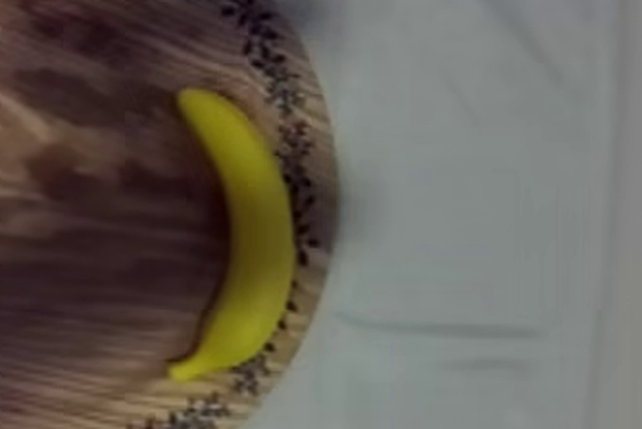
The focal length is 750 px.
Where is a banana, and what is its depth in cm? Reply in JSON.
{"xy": [243, 320], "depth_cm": 35.9}
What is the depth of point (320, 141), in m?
0.388
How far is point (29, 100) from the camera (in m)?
0.319
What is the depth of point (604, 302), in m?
0.515
